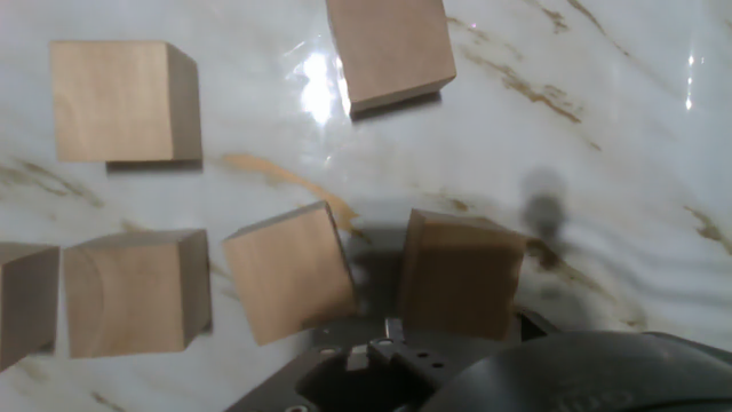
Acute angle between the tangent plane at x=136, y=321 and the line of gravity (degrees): 89
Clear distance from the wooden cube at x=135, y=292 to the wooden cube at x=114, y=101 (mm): 41
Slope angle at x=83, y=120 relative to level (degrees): 1
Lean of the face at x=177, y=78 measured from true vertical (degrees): 1
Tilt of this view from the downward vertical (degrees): 5
